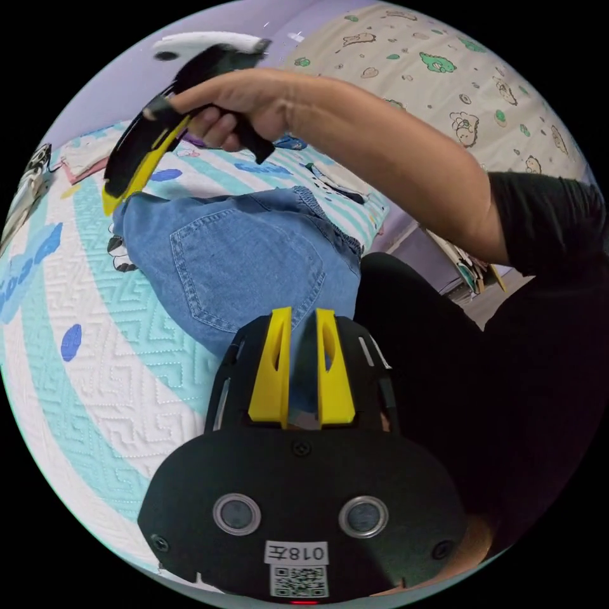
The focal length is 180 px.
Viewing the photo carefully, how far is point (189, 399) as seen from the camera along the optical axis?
0.143 metres

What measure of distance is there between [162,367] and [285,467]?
173 mm

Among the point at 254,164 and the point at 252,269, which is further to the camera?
the point at 254,164

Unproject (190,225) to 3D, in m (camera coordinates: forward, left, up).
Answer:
(0.165, 0.132, 0.096)

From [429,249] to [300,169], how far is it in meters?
1.221

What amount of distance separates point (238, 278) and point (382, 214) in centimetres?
121.3

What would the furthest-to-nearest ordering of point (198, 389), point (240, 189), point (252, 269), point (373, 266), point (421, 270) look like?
point (421, 270), point (373, 266), point (240, 189), point (252, 269), point (198, 389)

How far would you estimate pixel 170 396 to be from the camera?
0.133m

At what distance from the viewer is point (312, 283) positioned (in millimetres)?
234

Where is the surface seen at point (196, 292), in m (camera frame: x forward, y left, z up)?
(0.162, 0.112, 0.018)

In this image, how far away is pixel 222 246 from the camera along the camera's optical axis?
18.1cm

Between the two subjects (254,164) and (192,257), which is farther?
(254,164)

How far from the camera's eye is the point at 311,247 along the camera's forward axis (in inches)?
10.23

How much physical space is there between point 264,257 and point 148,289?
0.154m

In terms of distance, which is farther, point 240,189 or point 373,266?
point 373,266

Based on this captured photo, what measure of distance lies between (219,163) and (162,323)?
0.589 meters

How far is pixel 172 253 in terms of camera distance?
0.154 meters

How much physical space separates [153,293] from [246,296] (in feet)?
0.405

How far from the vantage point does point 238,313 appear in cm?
17.7

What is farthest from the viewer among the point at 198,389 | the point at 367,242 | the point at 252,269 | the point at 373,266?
the point at 367,242

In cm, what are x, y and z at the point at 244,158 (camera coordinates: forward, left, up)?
(55.0, 25.5, 62.5)

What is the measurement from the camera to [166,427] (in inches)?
4.58

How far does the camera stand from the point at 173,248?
0.154 metres
